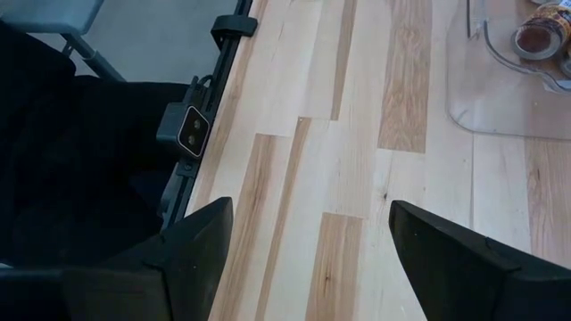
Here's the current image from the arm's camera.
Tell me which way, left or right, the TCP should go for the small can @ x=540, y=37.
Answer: Right.
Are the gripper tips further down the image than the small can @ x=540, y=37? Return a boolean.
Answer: True.
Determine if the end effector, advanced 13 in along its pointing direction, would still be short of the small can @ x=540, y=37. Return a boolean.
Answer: False
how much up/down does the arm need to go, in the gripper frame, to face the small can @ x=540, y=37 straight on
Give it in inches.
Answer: Up: 2.8 in.
